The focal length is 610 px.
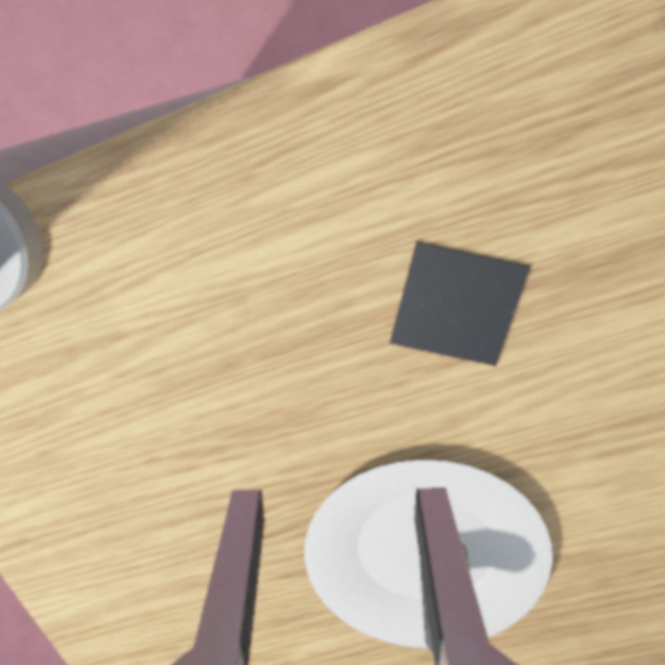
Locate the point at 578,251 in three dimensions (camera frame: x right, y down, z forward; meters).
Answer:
(0.140, -0.047, 0.347)

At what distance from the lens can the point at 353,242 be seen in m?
0.355

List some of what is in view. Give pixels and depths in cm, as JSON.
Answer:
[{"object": "plate", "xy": [383, 551], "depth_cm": 45.1}, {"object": "tile", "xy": [458, 304], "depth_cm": 36.3}]

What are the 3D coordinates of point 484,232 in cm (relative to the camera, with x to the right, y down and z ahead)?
(8.7, -5.8, 34.6)

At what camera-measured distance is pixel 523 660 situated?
1.620 feet

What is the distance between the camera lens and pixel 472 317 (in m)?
0.367

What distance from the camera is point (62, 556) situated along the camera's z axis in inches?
19.07

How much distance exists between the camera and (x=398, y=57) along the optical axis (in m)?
0.308

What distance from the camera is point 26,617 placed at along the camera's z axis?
6.173ft

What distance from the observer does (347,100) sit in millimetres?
320

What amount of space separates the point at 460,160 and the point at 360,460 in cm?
20.8

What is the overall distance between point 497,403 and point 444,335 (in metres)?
0.061

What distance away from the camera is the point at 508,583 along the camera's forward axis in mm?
446
